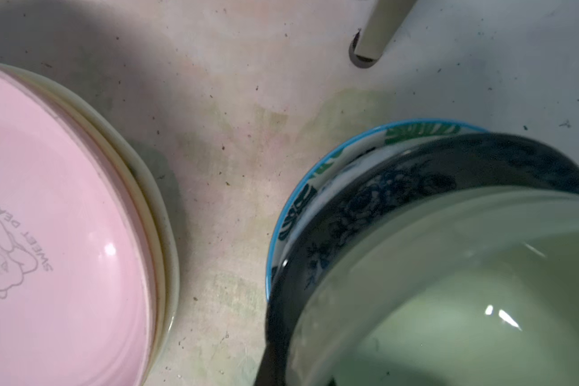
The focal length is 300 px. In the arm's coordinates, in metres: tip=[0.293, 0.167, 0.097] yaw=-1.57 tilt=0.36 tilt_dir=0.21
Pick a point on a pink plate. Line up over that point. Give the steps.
Pink plate: at (3, 280)
Going straight down, the gripper lands at: (297, 257)
Gap right in the picture ≈ -0.163 m
Gap up in the picture ≈ -0.008 m
Picture right, in the arm's axes = (cos(yaw), sin(yaw)) = (cos(-1.57), sin(-1.57)) = (0.001, -1.000)
Picture up, in the arm's axes = (-sin(yaw), cos(yaw)) = (1.000, 0.001)
Move = gap right · picture right + gap up · picture up = -0.163 · (0.001, -1.000) + (-0.008) · (1.000, 0.001) = (-0.008, 0.163) m
Goal = tip + move = (0.293, 0.167) + (-0.008, 0.163) = (0.285, 0.330) m
Length of the move = √((-0.008)² + 0.163²) = 0.163 m
Lined up before the move (within 0.02 m)? 0.163 ≥ 0.02, so no
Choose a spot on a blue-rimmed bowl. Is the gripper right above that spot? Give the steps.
Blue-rimmed bowl: at (311, 183)
Going straight down, the gripper lands at: (297, 257)
Gap right in the picture ≈ 0.007 m
Gap up in the picture ≈ 0.047 m
Picture right, in the arm's axes = (cos(yaw), sin(yaw)) = (cos(-1.57), sin(-1.57)) = (0.001, -1.000)
Picture up, in the arm's axes = (-sin(yaw), cos(yaw)) = (1.000, 0.001)
Move = gap right · picture right + gap up · picture up = 0.007 · (0.001, -1.000) + 0.047 · (1.000, 0.001) = (0.047, -0.007) m
Goal = tip + move = (0.293, 0.167) + (0.047, -0.007) = (0.340, 0.160) m
Length of the move = √(0.047² + (-0.007)²) = 0.048 m
Lined up (within 0.02 m)? 0.048 ≥ 0.02, so no
